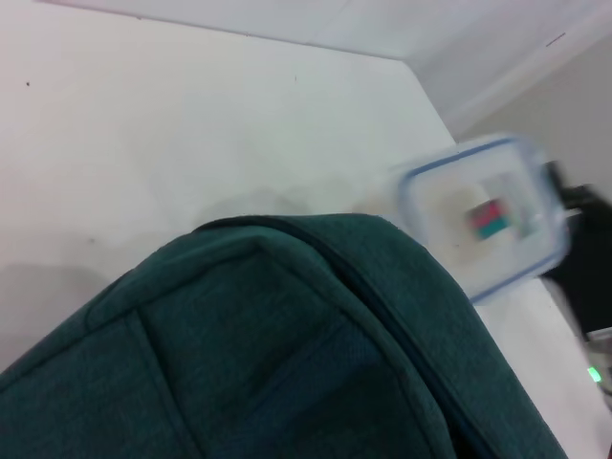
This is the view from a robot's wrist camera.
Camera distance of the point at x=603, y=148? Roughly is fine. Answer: 144 cm.
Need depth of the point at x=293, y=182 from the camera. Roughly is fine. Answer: 52 cm.
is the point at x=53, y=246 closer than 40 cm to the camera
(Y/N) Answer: Y.
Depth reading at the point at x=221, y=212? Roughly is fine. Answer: 43 cm.
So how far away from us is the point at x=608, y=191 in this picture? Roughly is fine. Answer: 145 cm.
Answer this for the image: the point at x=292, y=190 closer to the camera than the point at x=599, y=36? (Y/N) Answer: Y.
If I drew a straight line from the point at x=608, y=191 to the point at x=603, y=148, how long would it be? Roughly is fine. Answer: 11 cm.
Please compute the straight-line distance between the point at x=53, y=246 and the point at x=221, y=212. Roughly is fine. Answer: 14 cm.
